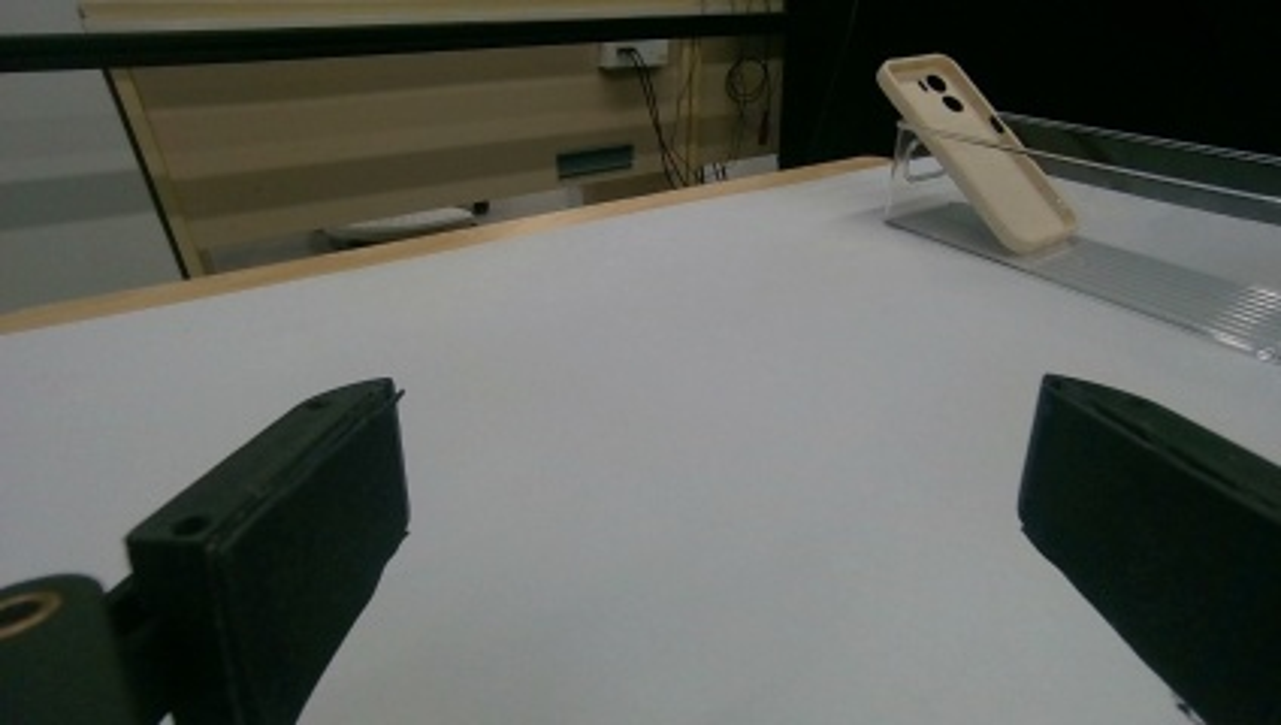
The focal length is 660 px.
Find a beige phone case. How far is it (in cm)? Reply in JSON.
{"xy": [983, 152], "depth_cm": 46.4}
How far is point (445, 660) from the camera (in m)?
0.18
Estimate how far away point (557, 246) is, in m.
0.45
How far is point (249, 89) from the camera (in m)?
1.19
